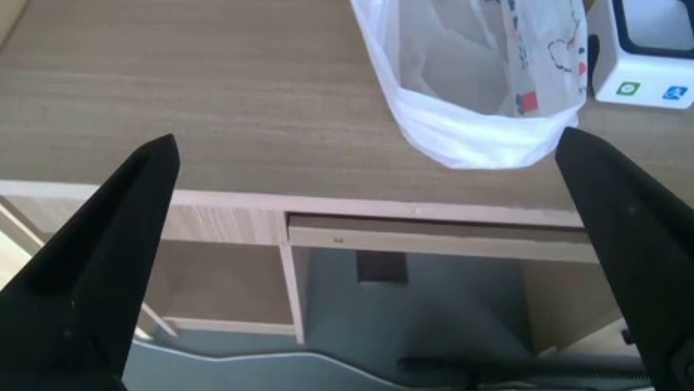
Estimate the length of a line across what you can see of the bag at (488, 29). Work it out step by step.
Physical span ≈ 18.1 cm
Edge pixels: (361, 29), (585, 29)
Apparent span = 585 - 361 = 224 px
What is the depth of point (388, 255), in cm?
112.7
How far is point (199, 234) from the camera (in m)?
0.548
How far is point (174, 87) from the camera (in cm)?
49.7
